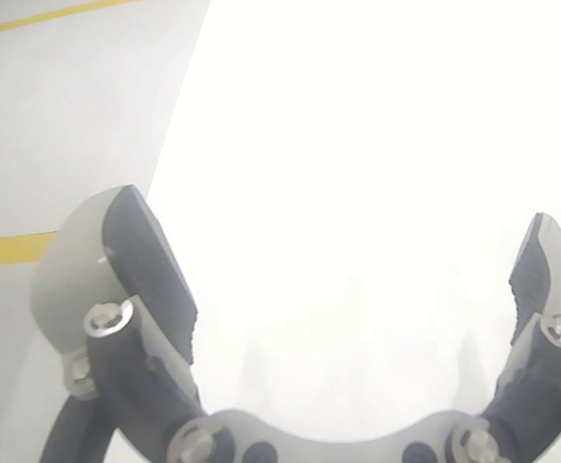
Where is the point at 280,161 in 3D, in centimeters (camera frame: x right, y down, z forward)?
(0.0, -5.4, 28.9)

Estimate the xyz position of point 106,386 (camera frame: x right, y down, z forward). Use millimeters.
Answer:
(-32, 29, 77)

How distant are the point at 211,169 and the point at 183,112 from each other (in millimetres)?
84

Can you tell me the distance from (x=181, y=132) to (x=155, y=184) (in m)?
0.06

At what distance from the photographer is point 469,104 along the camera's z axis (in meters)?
0.27

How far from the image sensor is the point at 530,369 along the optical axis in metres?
0.07

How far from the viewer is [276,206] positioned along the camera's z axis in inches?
10.57

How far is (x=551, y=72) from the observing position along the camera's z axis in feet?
0.85

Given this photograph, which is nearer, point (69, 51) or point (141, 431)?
point (141, 431)

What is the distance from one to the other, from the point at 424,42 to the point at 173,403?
0.35m

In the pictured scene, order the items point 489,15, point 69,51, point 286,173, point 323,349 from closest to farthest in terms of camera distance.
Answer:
point 323,349 < point 286,173 < point 489,15 < point 69,51

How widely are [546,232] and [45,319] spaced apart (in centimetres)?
12.6

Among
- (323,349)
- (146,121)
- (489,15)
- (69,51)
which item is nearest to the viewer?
(323,349)

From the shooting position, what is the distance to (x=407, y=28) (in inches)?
13.07

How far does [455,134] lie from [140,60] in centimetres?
177.0

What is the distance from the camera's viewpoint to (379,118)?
0.28 metres

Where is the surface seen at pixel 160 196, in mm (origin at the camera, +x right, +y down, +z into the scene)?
(-90, -28, 304)

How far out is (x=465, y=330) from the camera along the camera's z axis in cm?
19.2

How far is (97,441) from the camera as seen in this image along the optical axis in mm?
84

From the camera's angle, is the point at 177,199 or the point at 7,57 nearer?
the point at 177,199

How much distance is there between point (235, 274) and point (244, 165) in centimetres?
9.0

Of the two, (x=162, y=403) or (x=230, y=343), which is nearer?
(x=162, y=403)

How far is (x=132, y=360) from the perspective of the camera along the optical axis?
0.08m
